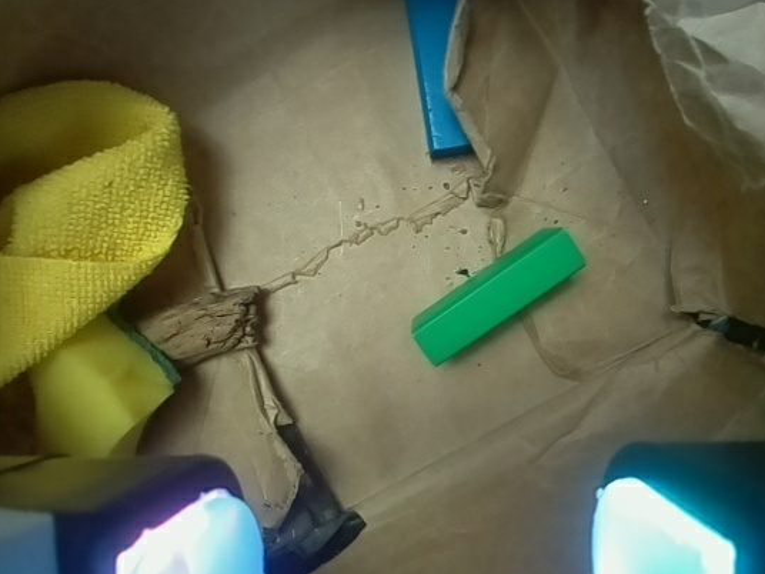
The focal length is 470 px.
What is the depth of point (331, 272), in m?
0.184
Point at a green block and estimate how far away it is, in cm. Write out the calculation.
Position in the image: (548, 257)
Edges: (420, 345), (572, 241)
Apparent span = √((572 − 420)² + (345 − 241)²) = 184 px
Real span ≈ 6.0 cm
Distance from the camera = focal length × real span / apparent span = 470 × 6.0 / 184 = 15.3 cm
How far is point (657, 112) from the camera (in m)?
0.164
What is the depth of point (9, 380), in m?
0.143
